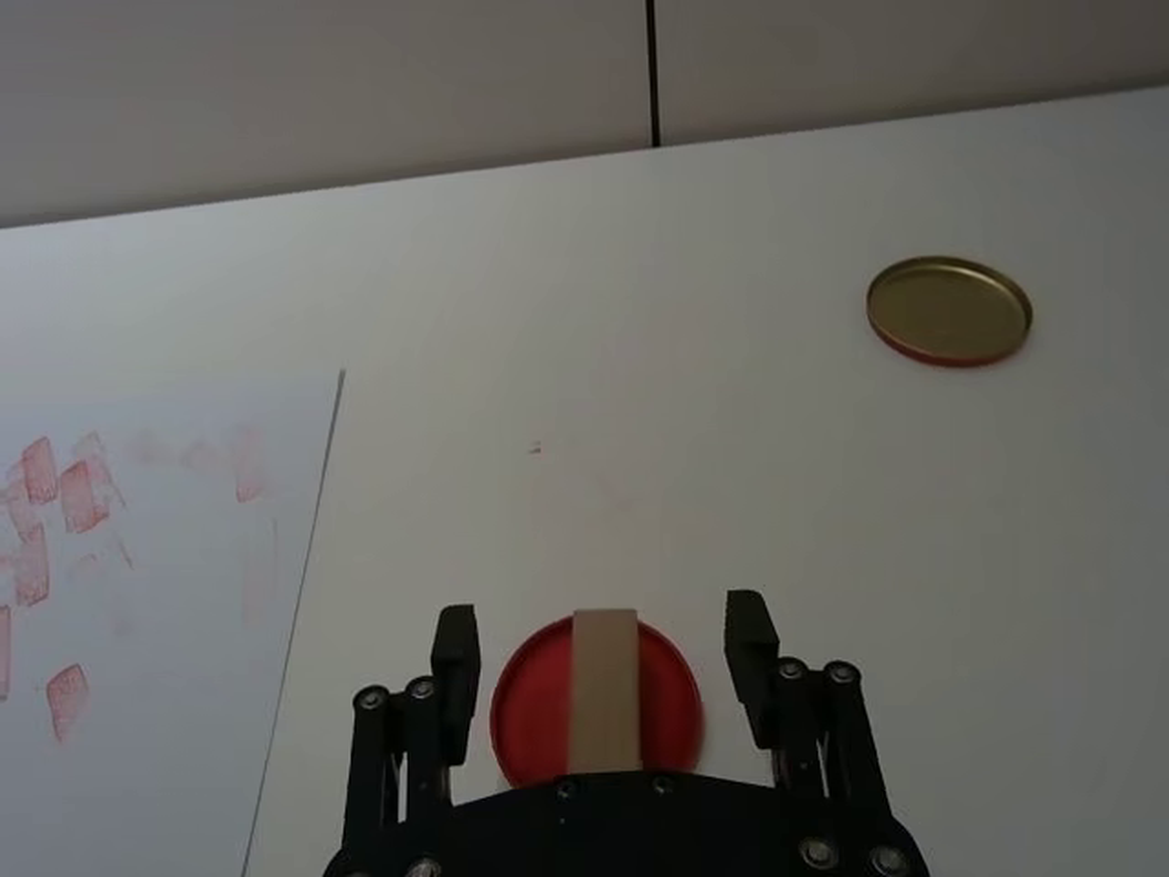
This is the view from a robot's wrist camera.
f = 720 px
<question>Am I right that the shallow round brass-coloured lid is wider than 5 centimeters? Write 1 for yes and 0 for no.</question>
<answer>1</answer>
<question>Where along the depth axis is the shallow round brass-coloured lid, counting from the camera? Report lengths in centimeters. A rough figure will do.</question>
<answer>about 30 centimeters</answer>
